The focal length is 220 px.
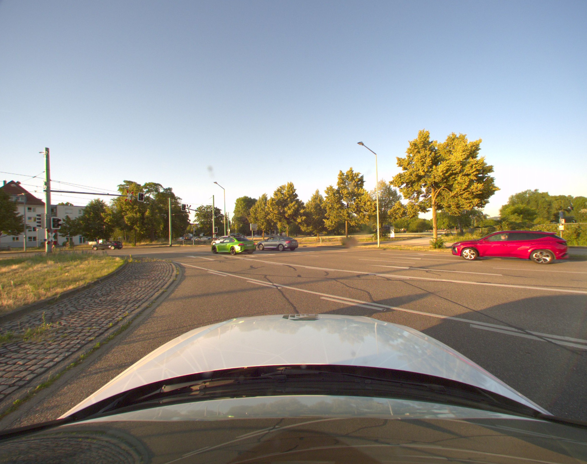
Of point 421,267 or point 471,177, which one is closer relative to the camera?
point 421,267

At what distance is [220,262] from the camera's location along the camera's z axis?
499 inches

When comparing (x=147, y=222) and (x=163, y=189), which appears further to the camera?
(x=163, y=189)

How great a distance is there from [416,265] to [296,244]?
11.5 metres

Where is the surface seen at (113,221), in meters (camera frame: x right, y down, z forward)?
(-32.28, -1.51, 38.44)

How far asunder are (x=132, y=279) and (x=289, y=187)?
27.6 meters

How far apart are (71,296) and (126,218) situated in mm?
39798

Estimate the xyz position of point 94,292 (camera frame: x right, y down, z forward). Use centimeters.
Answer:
(-517, 156, 559)

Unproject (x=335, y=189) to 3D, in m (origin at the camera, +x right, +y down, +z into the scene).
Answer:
(4.68, -5.04, 27.01)

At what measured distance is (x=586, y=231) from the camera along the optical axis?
18.5 m

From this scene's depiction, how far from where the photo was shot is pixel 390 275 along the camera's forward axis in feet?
26.1

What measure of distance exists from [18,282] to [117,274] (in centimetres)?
235

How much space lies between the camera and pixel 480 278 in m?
7.24

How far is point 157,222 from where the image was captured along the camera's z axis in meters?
44.6

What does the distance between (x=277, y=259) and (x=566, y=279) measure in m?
11.6

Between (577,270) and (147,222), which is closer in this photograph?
(577,270)

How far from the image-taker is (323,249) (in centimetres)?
2216

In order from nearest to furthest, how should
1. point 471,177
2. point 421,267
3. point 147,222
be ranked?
point 421,267
point 471,177
point 147,222

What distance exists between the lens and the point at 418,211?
19998 millimetres

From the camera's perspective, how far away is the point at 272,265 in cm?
1087

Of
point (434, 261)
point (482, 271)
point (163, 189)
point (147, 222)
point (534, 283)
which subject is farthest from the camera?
point (163, 189)

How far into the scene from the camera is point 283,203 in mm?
34484

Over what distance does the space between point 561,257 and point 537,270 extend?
320 centimetres
